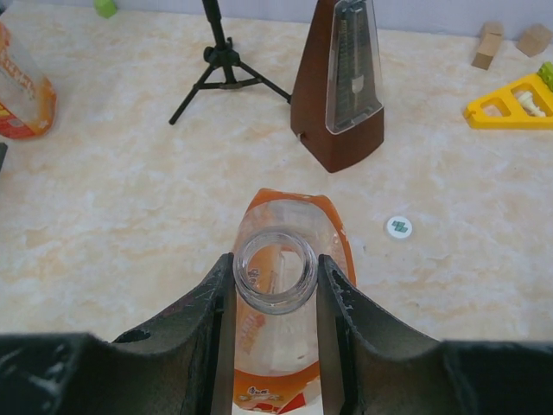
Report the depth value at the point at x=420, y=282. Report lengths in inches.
15.8in

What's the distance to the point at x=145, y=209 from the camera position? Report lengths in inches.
18.9in

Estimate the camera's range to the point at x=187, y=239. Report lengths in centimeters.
45.3cm

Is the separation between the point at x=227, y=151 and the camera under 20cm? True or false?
False

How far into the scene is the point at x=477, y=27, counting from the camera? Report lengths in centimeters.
57.9cm

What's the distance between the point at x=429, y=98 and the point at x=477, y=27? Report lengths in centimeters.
16.9cm

